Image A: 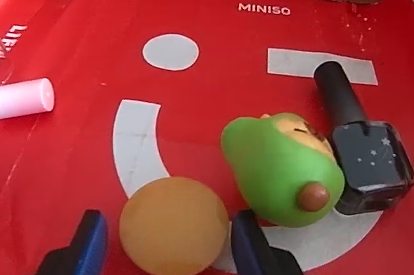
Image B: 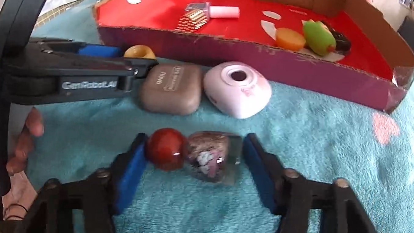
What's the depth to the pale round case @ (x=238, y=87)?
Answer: 12.8 cm.
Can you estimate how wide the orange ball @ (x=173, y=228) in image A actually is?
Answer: 3.7 cm.
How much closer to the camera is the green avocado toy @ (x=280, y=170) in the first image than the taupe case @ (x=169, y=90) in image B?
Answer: 4.2 cm.
